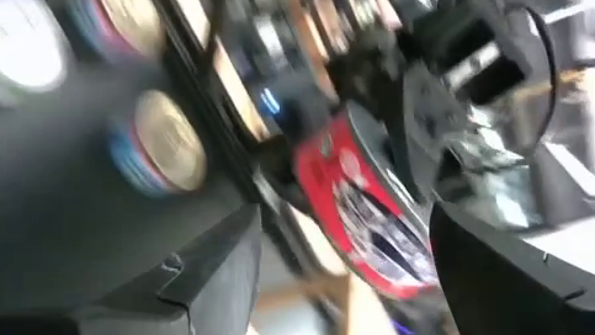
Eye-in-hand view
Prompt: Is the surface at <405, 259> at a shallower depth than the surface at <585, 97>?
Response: Yes.

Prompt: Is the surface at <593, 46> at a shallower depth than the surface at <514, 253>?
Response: No.

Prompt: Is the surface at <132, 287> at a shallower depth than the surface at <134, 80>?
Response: Yes.

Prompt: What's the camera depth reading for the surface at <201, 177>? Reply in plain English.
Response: The distance between the lens and the surface at <201, 177> is 512mm.

